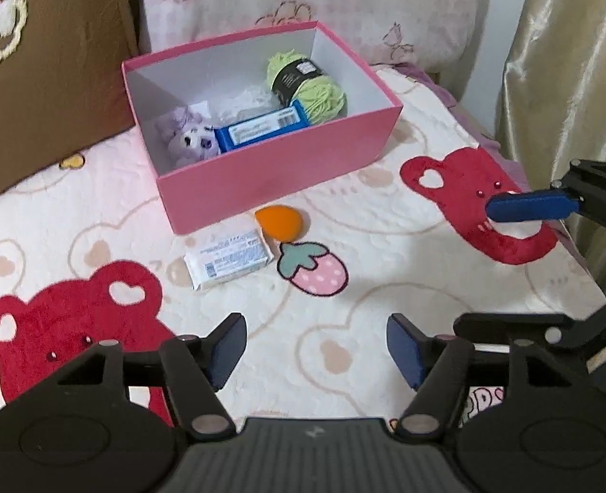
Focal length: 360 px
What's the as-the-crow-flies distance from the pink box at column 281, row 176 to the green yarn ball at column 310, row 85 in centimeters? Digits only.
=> 13.7
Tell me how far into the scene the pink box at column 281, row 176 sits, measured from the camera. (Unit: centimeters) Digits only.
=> 38.3
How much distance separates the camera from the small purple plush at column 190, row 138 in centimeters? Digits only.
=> 39.5
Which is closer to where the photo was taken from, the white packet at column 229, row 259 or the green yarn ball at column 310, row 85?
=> white packet
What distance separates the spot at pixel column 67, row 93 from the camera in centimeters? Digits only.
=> 32.9
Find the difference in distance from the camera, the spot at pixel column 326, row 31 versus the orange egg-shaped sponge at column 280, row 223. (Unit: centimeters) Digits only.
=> 6.0
